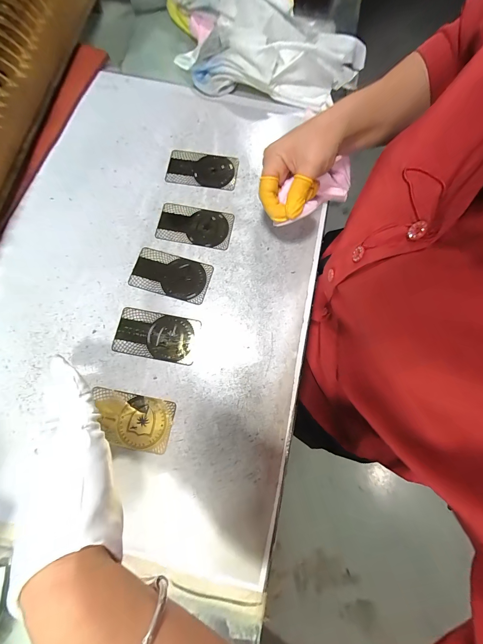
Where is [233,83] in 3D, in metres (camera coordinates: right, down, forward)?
(-0.011, -0.319, 0.374)

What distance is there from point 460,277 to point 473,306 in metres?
0.02

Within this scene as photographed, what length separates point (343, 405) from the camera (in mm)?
373

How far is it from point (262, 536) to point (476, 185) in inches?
11.80

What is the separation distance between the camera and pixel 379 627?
826mm

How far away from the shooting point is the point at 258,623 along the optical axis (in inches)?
9.30

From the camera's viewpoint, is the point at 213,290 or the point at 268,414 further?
the point at 213,290

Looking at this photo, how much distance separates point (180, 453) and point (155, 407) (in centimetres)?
5.0

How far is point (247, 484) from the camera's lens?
0.853 feet

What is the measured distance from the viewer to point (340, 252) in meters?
0.24

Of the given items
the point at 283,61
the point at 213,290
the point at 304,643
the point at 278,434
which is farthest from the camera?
the point at 304,643

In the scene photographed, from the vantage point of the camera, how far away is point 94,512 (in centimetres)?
15.6

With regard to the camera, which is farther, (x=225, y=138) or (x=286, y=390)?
(x=225, y=138)

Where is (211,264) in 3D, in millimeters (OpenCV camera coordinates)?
(-34, -66, 318)

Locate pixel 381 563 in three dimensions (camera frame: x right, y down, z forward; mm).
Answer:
(448, 772, 896)

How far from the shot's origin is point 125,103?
38.1 cm

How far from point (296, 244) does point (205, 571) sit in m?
0.33

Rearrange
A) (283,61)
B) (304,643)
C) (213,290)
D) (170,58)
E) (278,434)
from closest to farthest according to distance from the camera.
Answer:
(278,434), (213,290), (283,61), (170,58), (304,643)

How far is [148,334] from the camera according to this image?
0.30 meters

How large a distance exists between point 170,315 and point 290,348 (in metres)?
0.13

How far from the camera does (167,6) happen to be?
417mm

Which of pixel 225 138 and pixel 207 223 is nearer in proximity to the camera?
pixel 207 223

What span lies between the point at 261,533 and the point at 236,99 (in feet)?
1.67
